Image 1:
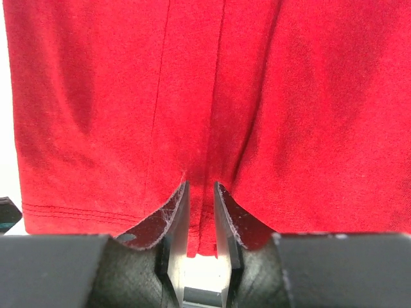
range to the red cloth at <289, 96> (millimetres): 139
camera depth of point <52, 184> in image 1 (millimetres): 163
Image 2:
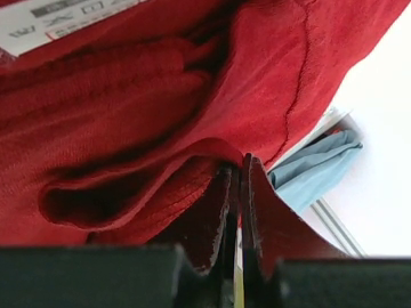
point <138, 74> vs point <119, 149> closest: point <138, 74>
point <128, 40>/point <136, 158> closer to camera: point <128, 40>
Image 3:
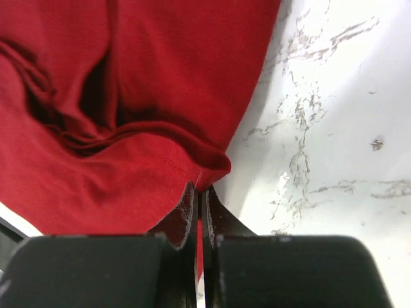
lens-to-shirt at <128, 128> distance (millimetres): 161
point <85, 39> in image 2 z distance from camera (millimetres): 73
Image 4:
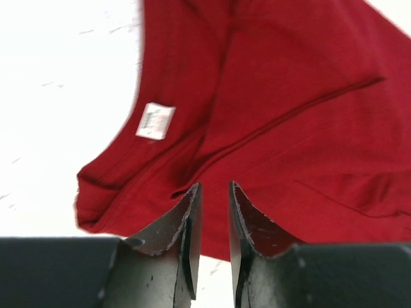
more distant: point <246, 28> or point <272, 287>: point <246, 28>
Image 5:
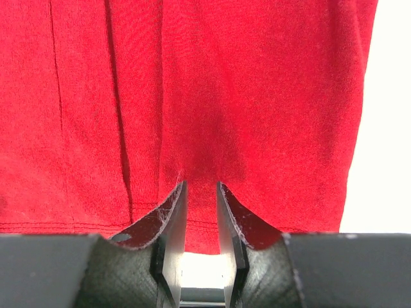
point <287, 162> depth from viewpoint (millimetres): 156
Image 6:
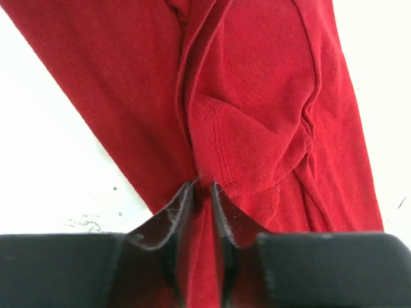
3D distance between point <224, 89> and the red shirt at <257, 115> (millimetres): 29
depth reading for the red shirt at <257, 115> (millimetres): 168
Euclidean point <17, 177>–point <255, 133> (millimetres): 128
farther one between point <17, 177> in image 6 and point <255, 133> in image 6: point <255, 133> in image 6
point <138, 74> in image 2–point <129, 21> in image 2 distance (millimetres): 11
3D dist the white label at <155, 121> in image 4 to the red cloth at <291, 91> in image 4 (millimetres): 105
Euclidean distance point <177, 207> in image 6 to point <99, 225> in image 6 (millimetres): 57
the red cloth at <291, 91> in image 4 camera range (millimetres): 210
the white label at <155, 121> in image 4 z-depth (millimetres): 198
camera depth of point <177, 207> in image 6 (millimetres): 105
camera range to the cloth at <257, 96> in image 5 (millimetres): 144
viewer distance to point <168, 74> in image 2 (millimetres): 94
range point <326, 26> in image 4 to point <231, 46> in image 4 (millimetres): 76
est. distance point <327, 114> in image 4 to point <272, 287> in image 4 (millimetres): 194
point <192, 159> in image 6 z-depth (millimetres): 151
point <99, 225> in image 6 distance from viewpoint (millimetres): 135
